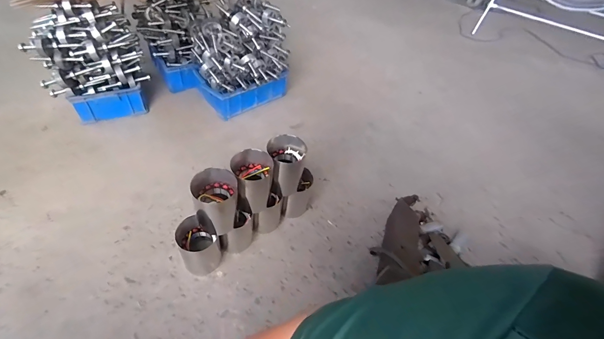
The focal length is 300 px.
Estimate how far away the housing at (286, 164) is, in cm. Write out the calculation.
Edges: (275, 136), (295, 192)
Physical span ≈ 19.1 cm
Apparent span = √((295 - 275)² + (192 - 136)²) = 59 px
Depth = focal length · physical span / apparent span = 300 · 19.1 / 59 = 97.1 cm
